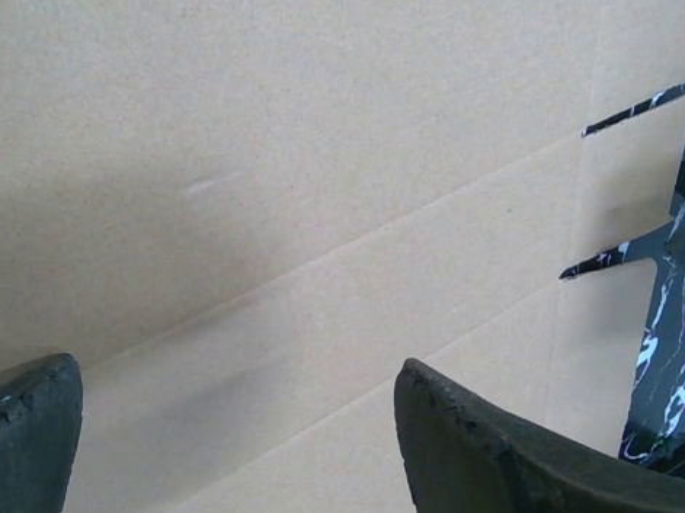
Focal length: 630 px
Q1. Would you say the point at 354,233 lies more than 0.4 m from where the camera is?
A1. No

Q2. Depth to the point at 566,173, please.
A2. About 0.236 m

Q3. the camera and the point at 550,314 more than 0.1 m apart?
A3. Yes

Q4. How far does the camera sit from the point at 66,439?
A4. About 0.128 m

Q5. Seen from the camera, which is farther off, the point at 602,484 or the point at 665,19?
A5. The point at 665,19

